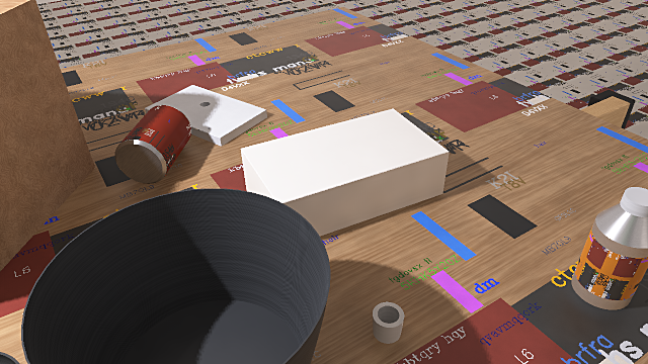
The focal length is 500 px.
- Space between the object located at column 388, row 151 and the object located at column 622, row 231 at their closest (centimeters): 19.1
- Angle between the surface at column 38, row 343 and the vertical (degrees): 10
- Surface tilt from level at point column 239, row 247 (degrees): 78
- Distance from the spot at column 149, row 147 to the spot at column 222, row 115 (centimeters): 19.3
